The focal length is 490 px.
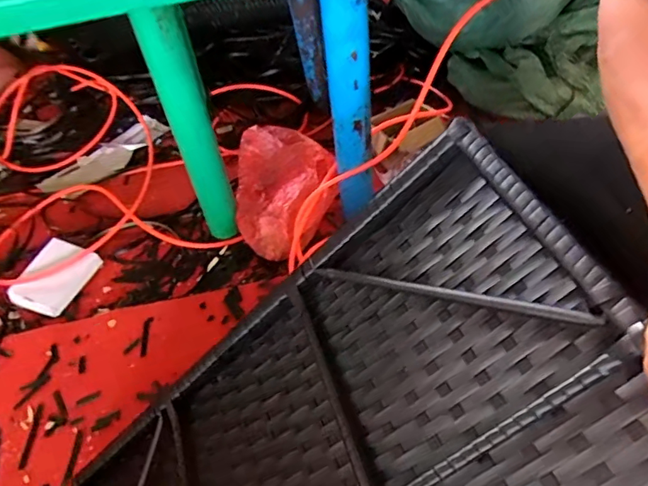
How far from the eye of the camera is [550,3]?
1107 mm

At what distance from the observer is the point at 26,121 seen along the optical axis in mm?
1186

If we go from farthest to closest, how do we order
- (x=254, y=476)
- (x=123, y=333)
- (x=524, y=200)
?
1. (x=123, y=333)
2. (x=254, y=476)
3. (x=524, y=200)

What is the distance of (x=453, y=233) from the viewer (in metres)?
0.39

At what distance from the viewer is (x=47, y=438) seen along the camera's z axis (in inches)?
26.98

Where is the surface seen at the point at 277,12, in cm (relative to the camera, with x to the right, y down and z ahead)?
(-13.1, -64.5, 138.0)

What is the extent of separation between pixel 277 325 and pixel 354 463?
0.15 m

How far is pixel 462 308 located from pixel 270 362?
0.20 metres

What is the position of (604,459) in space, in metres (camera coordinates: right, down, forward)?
(0.159, 0.123, 0.280)

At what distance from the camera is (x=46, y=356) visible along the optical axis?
2.504 ft

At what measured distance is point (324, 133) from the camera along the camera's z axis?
3.790 ft

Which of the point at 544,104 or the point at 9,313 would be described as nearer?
the point at 9,313

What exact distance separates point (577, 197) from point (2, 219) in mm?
1044

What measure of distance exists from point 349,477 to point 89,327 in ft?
1.86

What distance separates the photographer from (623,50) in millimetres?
302

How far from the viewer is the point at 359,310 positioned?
430 mm

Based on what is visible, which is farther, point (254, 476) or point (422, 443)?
point (254, 476)

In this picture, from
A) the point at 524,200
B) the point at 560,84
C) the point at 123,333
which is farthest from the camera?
the point at 560,84

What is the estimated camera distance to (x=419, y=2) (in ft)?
3.59

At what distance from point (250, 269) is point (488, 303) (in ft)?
1.87

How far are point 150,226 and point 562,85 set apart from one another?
886mm

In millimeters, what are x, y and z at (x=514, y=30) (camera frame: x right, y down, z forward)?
(438, -488, 1131)

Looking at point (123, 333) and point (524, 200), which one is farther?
point (123, 333)
